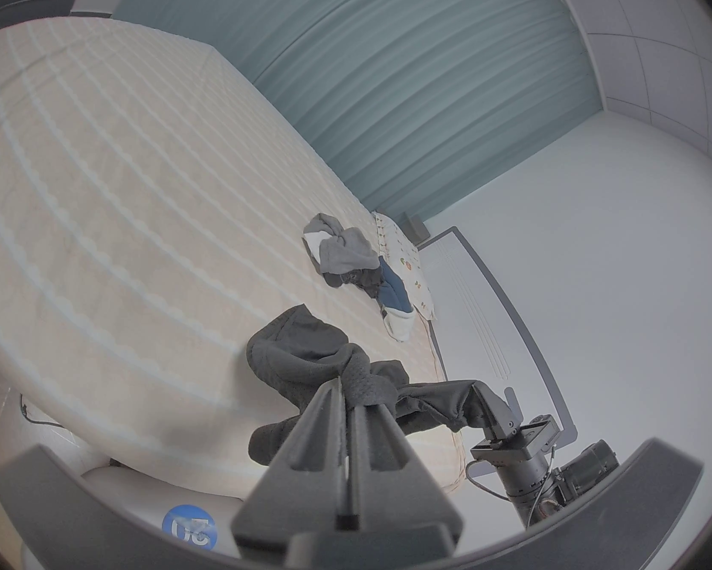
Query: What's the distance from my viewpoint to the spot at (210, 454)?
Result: 7.2 in
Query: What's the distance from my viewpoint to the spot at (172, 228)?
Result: 10.3 in
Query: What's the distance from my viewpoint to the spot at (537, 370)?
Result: 28.4 in
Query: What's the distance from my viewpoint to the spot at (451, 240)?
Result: 58.9 in
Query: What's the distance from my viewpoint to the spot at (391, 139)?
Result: 54.8 in
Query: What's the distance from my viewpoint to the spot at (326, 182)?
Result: 39.8 in
